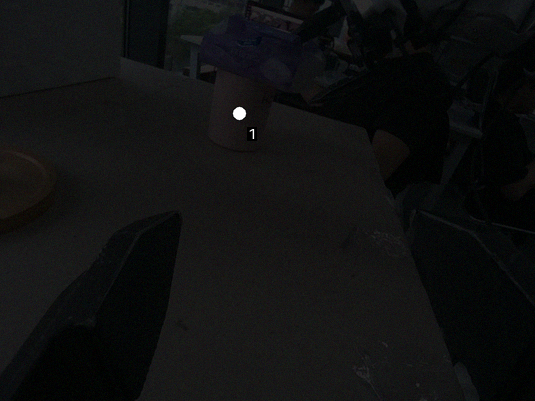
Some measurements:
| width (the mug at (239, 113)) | 73 mm. |
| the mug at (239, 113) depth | 405 mm. |
